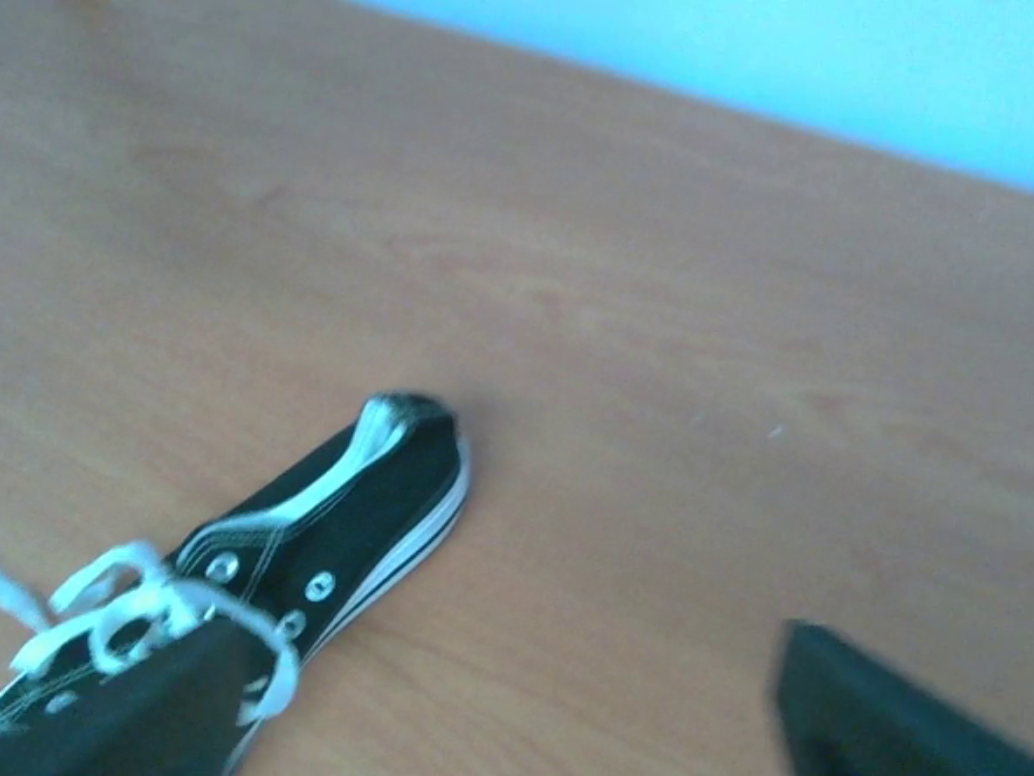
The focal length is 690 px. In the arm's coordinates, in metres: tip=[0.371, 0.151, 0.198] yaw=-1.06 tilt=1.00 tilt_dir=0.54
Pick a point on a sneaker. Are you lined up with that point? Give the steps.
Sneaker: at (304, 554)
Where the gripper would land if it went straight down: (529, 771)
Error right in the picture: about -0.085 m
Error up in the picture: about 0.069 m
Picture right, in the arm's axes = (cos(yaw), sin(yaw)) = (cos(-1.06), sin(-1.06)) = (0.489, -0.872)
Picture up, in the arm's axes = (-sin(yaw), cos(yaw)) = (0.872, 0.489)
Move = error right * picture right + error up * picture up = -0.085 * (0.489, -0.872) + 0.069 * (0.872, 0.489) = (0.019, 0.108) m
New position = tip + move = (0.371, 0.151) + (0.019, 0.108) = (0.390, 0.259) m
Length of the move = sqrt(0.019^2 + 0.108^2) = 0.110 m
Lined up (within 0.02 m)? 0.110 >= 0.02, so no
